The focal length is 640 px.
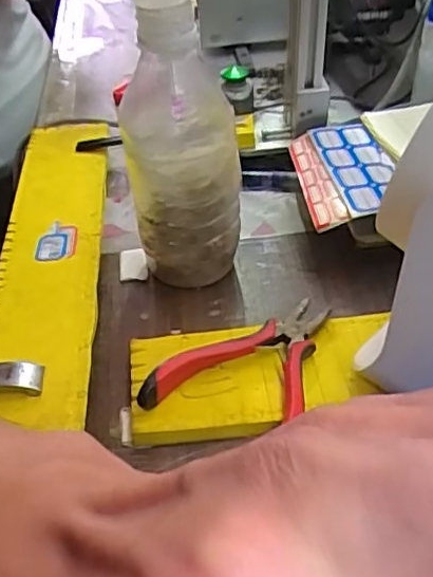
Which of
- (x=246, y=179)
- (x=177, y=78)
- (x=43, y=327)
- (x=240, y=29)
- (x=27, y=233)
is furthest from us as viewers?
(x=240, y=29)

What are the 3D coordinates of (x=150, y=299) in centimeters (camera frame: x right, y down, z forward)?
(-4.2, 0.7, 40.6)

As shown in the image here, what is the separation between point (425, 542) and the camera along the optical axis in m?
0.068

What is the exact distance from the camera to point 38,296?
15.27 inches

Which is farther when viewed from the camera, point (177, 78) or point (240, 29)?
point (240, 29)

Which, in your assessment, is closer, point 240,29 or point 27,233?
point 27,233

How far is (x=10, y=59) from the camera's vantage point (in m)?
0.648

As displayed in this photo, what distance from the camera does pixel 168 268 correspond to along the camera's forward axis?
0.389 meters

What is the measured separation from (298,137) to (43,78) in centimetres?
34.4

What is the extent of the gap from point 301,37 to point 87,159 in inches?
7.65

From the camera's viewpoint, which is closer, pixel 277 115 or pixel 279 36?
pixel 277 115

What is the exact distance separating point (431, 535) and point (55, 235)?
0.391 meters

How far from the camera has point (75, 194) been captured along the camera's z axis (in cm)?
46.6

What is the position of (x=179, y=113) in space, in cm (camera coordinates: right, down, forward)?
(-1.9, -8.8, 32.6)

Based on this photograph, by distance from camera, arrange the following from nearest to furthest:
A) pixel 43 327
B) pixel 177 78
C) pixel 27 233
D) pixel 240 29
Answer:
pixel 177 78 < pixel 43 327 < pixel 27 233 < pixel 240 29

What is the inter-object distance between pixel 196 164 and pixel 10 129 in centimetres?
39.4

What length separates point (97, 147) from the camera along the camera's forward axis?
0.520 meters

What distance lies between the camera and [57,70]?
719 mm

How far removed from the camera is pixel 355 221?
0.385 metres

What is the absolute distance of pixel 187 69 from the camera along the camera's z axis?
0.323 m

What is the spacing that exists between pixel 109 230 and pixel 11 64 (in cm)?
28.7

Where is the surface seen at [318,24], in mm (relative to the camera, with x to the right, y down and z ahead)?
(63, -163, 408)

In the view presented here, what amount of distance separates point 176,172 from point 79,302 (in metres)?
0.103
